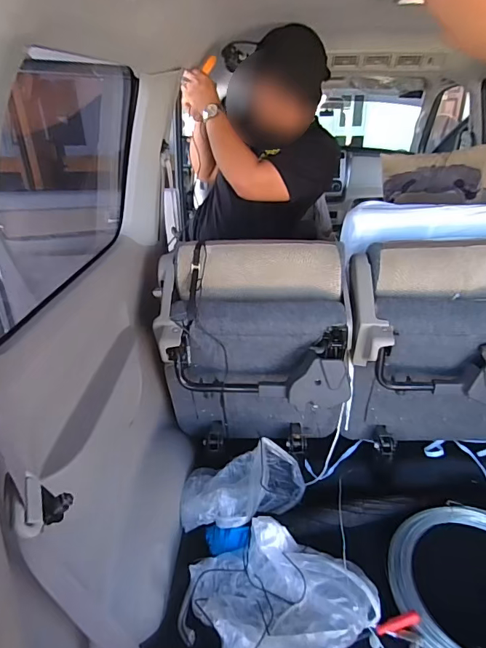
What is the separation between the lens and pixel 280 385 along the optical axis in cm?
99.6

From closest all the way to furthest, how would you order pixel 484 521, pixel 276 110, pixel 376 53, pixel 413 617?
1. pixel 413 617
2. pixel 484 521
3. pixel 276 110
4. pixel 376 53

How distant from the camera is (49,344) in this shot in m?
0.676

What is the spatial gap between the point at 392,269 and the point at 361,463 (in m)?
0.608

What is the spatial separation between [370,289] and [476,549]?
0.718m

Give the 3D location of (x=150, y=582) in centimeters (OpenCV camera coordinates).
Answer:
(-20.3, 57.2, 90.9)

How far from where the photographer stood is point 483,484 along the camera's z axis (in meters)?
1.204

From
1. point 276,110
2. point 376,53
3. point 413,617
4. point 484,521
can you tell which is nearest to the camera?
point 413,617

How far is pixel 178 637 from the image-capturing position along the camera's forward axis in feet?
2.842

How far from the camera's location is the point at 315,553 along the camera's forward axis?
3.326 ft

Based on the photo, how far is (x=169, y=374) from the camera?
3.745ft

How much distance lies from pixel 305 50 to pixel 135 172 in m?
0.612

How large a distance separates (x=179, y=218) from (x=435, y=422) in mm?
1571

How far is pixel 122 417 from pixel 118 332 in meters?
0.202

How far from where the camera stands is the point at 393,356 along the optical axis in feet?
3.347

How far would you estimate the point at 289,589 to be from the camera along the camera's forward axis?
0.911 meters

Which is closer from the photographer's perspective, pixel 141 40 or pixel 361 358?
pixel 361 358

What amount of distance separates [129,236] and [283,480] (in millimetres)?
805

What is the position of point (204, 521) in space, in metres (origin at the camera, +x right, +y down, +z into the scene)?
(-0.097, 0.497, 1.033)

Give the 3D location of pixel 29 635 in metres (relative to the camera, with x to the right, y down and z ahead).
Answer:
(-0.302, 0.442, 0.585)

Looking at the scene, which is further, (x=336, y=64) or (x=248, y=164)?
(x=336, y=64)

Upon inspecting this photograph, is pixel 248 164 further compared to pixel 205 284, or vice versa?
pixel 248 164

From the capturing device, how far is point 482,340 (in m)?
0.969
